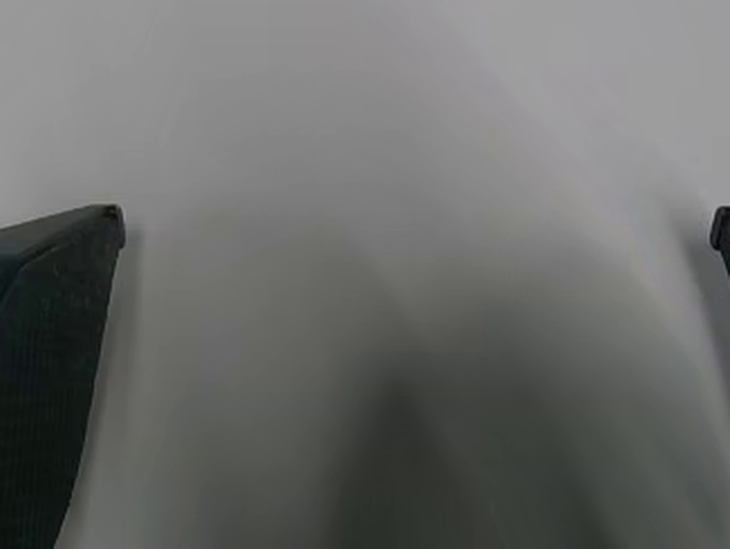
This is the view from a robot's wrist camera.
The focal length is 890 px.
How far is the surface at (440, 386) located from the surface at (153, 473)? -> 1.3 inches
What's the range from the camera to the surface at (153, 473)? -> 3.7 inches
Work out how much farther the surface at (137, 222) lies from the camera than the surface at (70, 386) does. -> 1.2 inches
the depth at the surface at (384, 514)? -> 3.7 inches
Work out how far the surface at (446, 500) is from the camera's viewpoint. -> 3.8 inches
